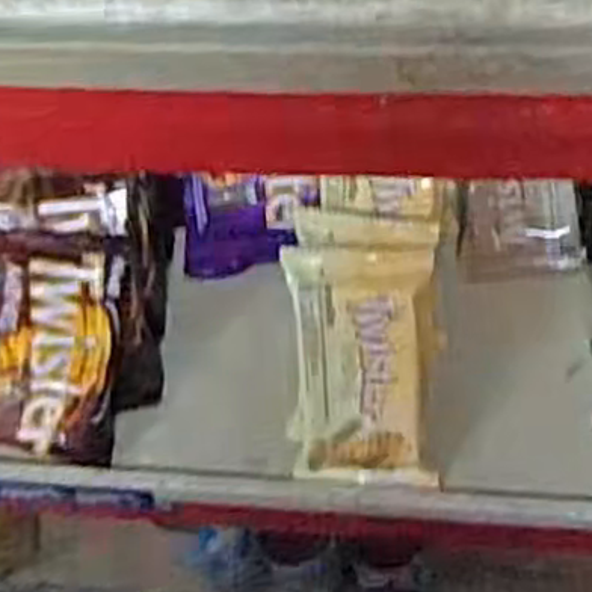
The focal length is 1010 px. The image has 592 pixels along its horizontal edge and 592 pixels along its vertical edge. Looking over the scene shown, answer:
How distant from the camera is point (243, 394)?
0.646 meters

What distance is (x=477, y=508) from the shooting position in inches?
22.34

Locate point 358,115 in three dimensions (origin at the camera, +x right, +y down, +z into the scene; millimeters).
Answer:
(15, -43, 237)

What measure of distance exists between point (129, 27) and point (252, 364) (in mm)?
439

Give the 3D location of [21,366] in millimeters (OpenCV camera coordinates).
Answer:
(-153, 37, 603)

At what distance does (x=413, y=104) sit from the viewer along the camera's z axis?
0.777 feet

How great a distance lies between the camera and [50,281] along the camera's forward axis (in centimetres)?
59.3

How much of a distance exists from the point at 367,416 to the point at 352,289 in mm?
72

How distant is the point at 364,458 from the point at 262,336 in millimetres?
121

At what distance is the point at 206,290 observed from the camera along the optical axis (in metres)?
0.655

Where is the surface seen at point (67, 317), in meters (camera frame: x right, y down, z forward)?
(-0.127, 0.010, 0.593)

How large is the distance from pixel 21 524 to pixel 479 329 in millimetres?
613

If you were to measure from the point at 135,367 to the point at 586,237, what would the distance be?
0.285 metres

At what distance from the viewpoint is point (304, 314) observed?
542 millimetres

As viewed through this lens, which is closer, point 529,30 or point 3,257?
point 529,30

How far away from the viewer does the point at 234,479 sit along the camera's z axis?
1.997ft

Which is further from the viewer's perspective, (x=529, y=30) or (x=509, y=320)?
(x=509, y=320)

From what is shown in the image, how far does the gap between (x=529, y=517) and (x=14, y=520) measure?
0.639 metres

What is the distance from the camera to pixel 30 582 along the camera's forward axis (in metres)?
1.071

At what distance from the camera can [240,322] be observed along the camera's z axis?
654 millimetres
